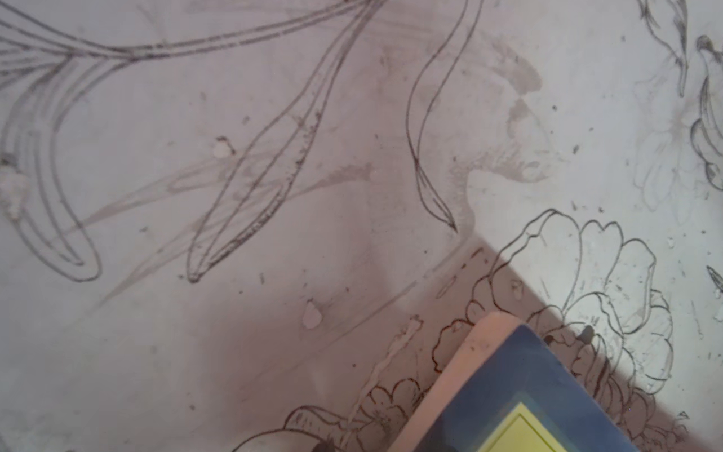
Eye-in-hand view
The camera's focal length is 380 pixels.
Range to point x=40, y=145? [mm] 83 millimeters
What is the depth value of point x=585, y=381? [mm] 133 millimeters
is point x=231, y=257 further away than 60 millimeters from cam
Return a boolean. true
